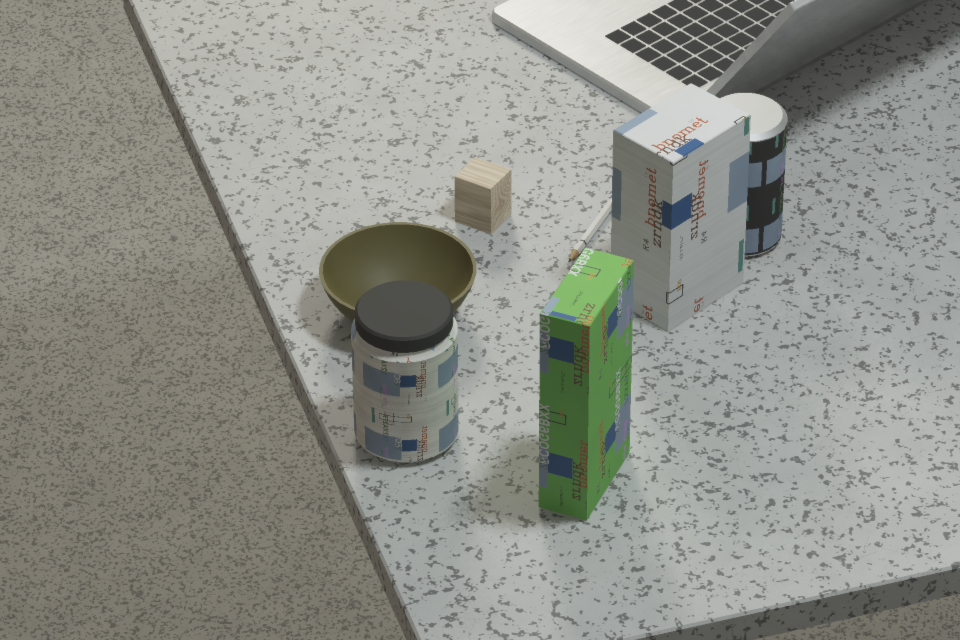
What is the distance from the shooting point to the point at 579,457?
2.89 meters

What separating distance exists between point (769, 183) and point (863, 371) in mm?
180

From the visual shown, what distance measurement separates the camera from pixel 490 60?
11.187 ft

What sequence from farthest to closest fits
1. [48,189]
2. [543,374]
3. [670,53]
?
[48,189] → [670,53] → [543,374]

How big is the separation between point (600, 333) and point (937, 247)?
45.8 cm

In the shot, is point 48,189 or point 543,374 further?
point 48,189

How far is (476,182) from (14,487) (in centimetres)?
100.4

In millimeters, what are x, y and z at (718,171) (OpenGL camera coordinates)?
(186, 116, -3056)

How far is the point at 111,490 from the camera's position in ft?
13.19

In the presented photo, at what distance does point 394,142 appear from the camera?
3313 millimetres

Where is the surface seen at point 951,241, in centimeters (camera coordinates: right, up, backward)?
(38.4, 6.4, -319.8)

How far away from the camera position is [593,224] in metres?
3.21

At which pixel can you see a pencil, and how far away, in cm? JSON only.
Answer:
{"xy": [591, 230], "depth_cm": 320.1}

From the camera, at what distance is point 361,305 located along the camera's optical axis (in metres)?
2.94

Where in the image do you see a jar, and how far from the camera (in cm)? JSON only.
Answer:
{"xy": [405, 371], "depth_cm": 291.8}

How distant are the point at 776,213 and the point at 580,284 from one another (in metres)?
0.36

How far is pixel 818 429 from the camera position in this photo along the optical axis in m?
3.01

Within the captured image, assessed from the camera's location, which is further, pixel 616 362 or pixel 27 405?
pixel 27 405

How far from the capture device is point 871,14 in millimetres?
3370
